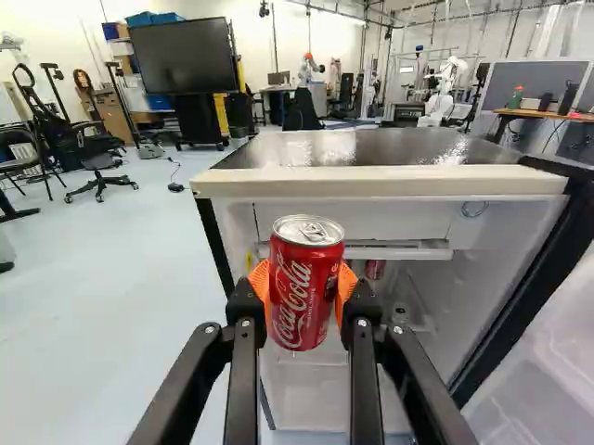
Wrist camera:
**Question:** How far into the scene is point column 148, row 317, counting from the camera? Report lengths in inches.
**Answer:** Approximately 39.3 inches

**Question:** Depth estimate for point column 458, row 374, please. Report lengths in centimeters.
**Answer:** Approximately 39.4 centimeters

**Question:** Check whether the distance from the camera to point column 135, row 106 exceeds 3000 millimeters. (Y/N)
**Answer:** Y

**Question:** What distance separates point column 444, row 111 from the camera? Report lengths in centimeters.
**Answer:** Approximately 234.8 centimeters

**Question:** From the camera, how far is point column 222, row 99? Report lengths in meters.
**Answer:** Approximately 4.477 meters

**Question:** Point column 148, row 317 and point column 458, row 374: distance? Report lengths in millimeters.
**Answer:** Approximately 1166 millimeters

